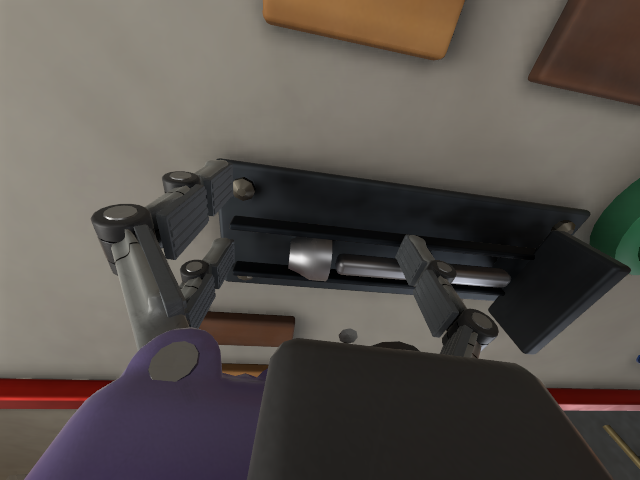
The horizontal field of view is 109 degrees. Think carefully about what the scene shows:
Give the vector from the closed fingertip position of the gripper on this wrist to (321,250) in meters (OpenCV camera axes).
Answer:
(0.001, 0.009, 0.001)

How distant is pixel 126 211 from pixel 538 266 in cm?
25.2

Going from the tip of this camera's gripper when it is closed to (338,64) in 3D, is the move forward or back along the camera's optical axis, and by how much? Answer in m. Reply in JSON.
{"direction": "back", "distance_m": 0.018}

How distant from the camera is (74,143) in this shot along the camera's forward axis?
15.1cm

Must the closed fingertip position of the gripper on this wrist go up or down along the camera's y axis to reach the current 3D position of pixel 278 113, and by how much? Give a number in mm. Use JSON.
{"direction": "up", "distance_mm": 79}

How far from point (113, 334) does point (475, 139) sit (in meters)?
0.393

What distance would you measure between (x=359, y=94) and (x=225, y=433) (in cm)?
16.8

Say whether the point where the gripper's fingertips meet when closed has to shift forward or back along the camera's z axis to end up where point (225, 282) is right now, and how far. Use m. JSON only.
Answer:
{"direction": "forward", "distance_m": 0.070}

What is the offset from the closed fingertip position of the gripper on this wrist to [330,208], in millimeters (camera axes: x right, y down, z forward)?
(8, -22, 19)

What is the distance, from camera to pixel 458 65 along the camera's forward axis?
5.50 inches

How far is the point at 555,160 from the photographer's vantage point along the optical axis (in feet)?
0.576

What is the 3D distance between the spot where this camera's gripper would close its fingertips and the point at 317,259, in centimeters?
1.5

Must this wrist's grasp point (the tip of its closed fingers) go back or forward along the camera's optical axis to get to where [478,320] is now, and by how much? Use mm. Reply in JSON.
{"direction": "back", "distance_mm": 52}

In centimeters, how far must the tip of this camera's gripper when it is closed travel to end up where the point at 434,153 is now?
10.4

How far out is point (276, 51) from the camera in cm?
13.1

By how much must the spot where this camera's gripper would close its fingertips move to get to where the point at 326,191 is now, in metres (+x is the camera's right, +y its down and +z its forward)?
(0.005, -0.033, 0.012)

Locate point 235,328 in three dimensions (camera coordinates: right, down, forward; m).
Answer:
(-0.089, 0.093, 0.244)

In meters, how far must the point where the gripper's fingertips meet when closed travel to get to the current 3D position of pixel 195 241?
0.114

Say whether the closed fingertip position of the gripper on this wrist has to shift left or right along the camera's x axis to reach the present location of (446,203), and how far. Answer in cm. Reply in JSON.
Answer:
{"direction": "right", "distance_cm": 9.7}

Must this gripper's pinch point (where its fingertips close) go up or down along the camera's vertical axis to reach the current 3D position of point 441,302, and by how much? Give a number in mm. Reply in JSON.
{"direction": "down", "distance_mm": 32}
